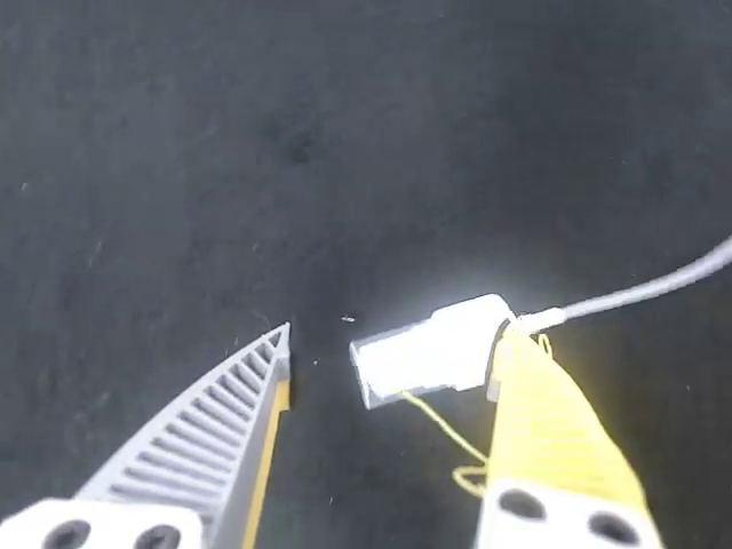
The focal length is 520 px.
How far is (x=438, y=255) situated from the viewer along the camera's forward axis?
0.455ft

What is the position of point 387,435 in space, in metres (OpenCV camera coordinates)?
(0.009, 0.043, 0.135)

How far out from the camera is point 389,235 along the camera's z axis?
138mm

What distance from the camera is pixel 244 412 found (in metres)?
0.100

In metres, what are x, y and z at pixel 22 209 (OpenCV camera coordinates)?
(-0.084, -0.015, 0.134)

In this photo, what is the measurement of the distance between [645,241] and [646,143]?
2.7cm

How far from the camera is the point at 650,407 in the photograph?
0.461 ft

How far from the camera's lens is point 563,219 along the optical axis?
143 mm

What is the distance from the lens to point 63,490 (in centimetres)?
13.1

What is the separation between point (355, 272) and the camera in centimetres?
13.7

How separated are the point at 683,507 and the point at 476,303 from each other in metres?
0.079

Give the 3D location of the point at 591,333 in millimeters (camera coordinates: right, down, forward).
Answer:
(65, 18, 141)

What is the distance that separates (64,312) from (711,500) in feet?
0.586

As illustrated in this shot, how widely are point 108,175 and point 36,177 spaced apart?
0.72 inches

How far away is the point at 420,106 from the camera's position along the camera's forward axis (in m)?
0.140

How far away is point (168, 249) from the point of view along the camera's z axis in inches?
5.31

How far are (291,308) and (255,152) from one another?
0.138ft

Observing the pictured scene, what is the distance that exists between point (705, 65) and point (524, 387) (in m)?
0.112
